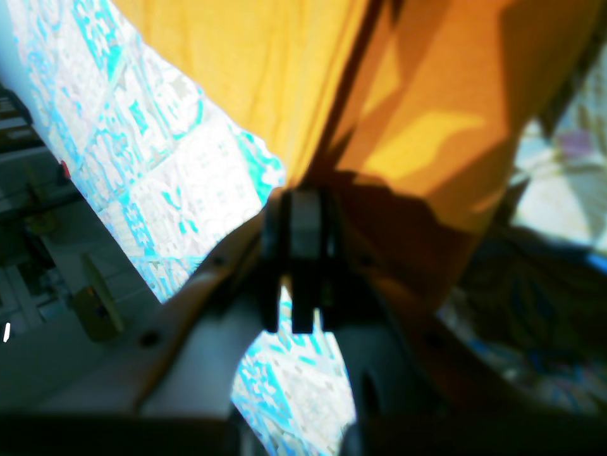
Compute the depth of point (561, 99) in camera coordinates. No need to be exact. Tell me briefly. Depth: 85 mm.
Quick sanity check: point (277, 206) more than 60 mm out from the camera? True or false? true
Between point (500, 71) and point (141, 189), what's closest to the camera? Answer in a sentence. It's point (500, 71).
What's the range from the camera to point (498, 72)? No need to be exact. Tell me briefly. Estimated at 83 mm.
